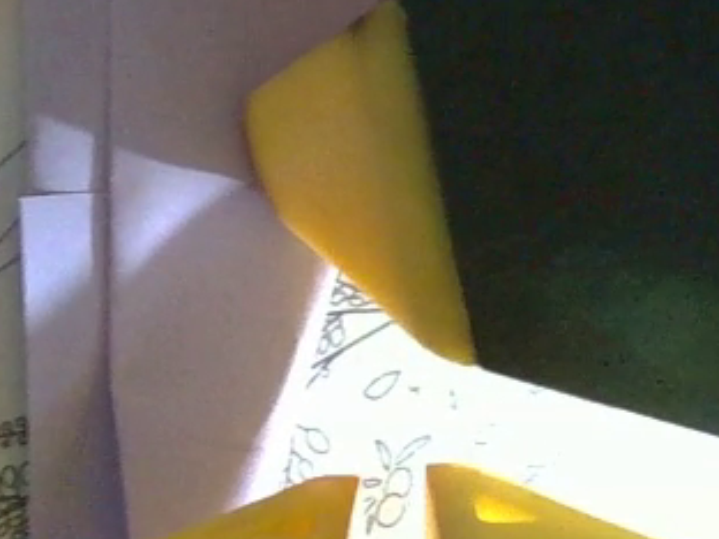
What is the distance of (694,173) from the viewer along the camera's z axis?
6.8 centimetres

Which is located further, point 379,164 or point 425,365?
point 425,365

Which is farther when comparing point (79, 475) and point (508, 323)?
point (79, 475)

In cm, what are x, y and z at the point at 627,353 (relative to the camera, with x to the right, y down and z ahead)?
(2.3, 0.7, 7.8)

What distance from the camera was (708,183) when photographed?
0.068 m

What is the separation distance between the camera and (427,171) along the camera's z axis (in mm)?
79

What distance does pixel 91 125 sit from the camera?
0.100 m

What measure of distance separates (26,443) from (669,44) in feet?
0.255

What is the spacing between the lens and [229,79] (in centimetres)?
10.9

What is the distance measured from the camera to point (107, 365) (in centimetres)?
10.5

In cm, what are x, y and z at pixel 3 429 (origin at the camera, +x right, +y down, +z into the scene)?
(-3.8, 1.7, 9.9)

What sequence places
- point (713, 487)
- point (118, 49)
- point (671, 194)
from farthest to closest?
point (713, 487) > point (118, 49) > point (671, 194)

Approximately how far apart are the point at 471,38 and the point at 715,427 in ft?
0.130

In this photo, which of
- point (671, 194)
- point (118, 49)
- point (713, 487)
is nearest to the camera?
point (671, 194)

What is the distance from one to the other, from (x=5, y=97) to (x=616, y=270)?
0.064 meters

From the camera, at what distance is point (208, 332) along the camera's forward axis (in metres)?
0.112

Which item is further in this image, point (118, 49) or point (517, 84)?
point (118, 49)

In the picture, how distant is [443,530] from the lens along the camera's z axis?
0.080 m

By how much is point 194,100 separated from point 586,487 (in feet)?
0.328

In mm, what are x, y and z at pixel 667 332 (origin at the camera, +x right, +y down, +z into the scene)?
(26, 5, 76)

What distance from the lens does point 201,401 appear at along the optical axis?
0.371 ft
